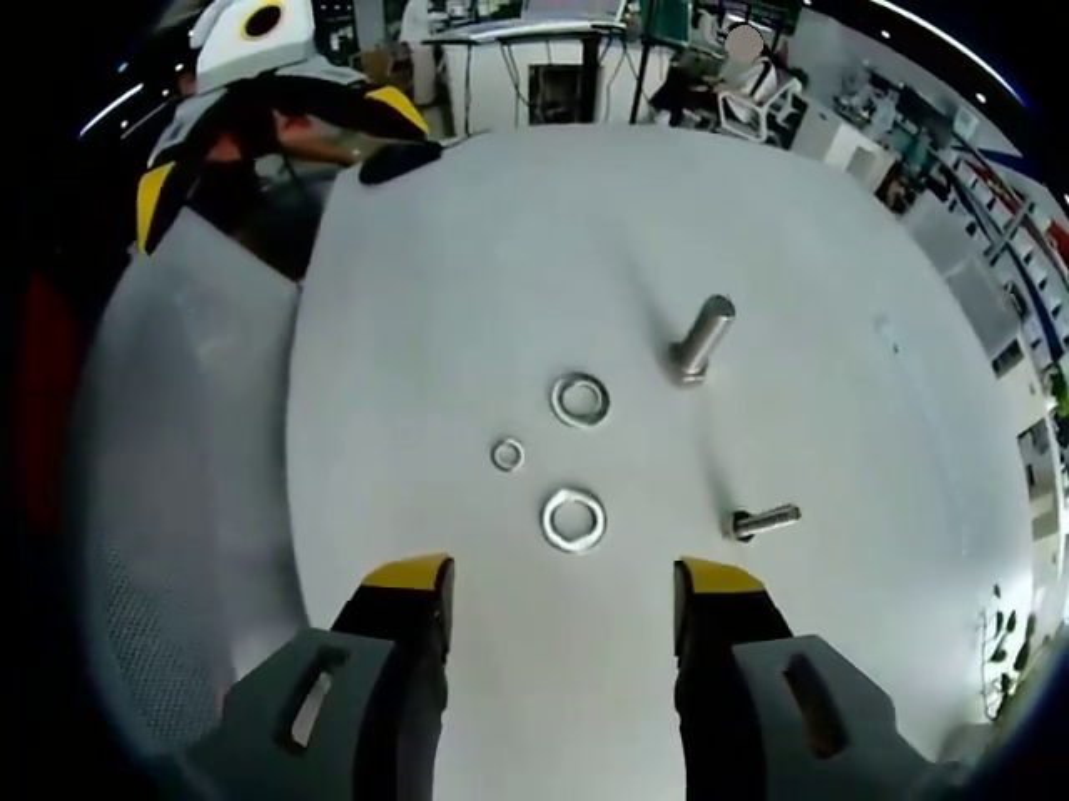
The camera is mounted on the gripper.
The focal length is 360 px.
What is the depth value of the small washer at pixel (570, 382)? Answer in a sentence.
The image puts the small washer at pixel (570, 382) at a depth of 9 inches.
